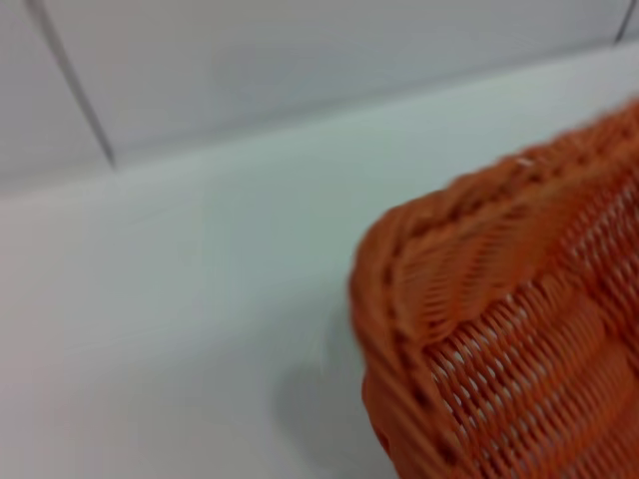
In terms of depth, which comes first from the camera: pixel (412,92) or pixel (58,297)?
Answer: pixel (58,297)
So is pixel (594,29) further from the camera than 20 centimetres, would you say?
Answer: Yes
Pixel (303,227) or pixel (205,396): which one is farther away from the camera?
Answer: pixel (303,227)
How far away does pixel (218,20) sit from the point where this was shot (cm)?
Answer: 39
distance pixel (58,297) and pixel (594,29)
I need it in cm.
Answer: 43
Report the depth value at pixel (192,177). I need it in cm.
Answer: 42
